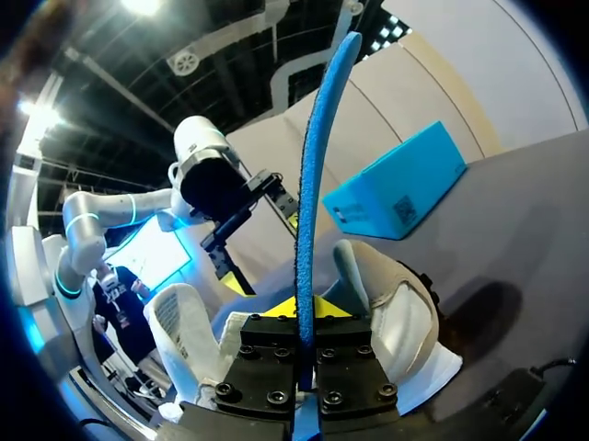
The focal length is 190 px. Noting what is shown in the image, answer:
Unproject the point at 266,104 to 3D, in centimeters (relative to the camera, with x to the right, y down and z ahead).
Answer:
(-122.0, -365.1, 489.2)

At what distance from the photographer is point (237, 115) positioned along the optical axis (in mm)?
4721

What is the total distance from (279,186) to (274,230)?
1.463 metres

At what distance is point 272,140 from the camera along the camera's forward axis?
1.720m

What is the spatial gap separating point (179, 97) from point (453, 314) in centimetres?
507.9

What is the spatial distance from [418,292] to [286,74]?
18.731 ft

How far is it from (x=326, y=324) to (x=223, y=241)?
18.5 cm

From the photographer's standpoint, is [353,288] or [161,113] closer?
[353,288]

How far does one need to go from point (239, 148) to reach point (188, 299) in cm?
174.7

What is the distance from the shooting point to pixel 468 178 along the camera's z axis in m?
0.305

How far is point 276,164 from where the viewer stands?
170.1 centimetres

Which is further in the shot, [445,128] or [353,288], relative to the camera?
[445,128]

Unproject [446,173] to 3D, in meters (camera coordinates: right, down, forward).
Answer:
(0.314, -0.119, 0.343)

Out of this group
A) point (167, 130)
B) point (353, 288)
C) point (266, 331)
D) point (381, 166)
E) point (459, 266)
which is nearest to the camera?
point (266, 331)

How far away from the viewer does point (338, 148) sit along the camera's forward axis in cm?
181.1

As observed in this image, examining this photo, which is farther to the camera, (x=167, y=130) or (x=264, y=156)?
(x=167, y=130)

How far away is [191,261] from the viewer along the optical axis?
70.44 inches

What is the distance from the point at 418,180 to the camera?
12.94 inches

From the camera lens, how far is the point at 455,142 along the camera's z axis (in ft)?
4.779

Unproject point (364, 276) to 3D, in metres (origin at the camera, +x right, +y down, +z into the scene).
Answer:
(0.031, 0.027, 0.098)

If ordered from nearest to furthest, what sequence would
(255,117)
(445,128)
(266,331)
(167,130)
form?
(266,331) → (445,128) → (167,130) → (255,117)

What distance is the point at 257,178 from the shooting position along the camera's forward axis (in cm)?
22.0

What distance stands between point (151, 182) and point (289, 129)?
5.371 m
